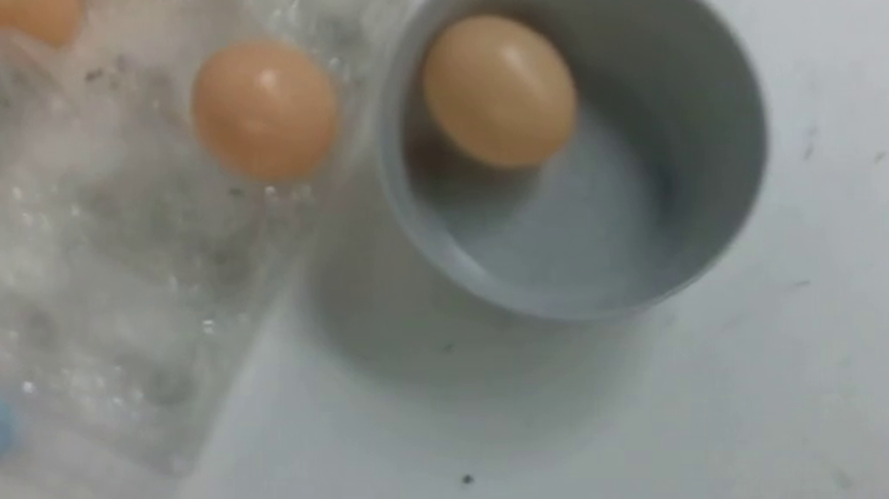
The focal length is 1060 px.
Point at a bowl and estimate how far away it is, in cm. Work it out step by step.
Pixel: (592, 235)
Opposite edges: (378, 135), (766, 135)
Size in the image = 766 - 378 = 388 px
Physical size ≈ 12.5 cm
Distance from the camera = focal length · physical size / size in the image = 1060 · 12.5 / 388 = 34.1 cm
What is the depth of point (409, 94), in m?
0.367
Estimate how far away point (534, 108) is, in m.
0.338
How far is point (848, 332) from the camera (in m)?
0.373
